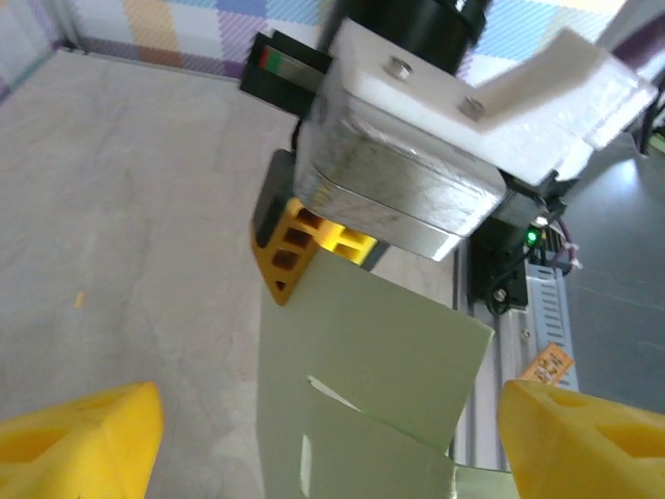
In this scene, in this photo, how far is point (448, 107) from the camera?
3.26 inches

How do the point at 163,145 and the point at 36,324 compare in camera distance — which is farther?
the point at 163,145

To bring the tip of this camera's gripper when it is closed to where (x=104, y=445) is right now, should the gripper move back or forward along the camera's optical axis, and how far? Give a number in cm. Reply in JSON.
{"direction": "back", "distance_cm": 2.1}

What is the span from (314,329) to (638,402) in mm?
449

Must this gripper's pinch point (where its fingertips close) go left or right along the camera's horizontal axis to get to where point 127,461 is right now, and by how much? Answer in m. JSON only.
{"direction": "left", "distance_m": 0.040}

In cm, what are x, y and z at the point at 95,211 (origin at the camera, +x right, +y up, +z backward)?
(-29.8, 5.1, -52.2)

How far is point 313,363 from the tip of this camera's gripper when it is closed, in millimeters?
66

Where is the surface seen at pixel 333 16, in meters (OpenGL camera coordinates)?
(0.002, 0.085, -0.146)

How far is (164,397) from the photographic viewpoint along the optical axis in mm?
400

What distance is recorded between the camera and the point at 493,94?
0.307 ft

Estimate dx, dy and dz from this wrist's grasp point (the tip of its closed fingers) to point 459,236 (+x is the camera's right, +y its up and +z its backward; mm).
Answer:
(30, 38, -1)

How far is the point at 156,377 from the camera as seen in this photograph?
41.0cm

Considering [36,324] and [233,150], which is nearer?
[36,324]

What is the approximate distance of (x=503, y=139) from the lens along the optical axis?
0.083 meters

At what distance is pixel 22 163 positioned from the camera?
1.840 ft

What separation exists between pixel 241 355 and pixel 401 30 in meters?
0.364

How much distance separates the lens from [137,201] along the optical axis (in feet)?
1.758

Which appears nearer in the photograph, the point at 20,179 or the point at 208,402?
the point at 208,402

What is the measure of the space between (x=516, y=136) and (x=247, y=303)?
0.410 metres

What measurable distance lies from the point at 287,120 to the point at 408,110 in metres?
0.604

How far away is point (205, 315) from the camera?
1.482 ft

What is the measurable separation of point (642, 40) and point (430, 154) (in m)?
0.349

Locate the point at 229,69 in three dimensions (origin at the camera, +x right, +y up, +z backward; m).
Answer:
(-0.187, 0.348, -0.777)

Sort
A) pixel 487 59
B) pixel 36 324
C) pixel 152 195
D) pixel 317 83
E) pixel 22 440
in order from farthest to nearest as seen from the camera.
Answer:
pixel 487 59 → pixel 152 195 → pixel 36 324 → pixel 317 83 → pixel 22 440

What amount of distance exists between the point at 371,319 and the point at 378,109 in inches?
2.88

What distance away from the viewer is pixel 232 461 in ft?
1.220

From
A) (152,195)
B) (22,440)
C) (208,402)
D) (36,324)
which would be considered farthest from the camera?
(152,195)
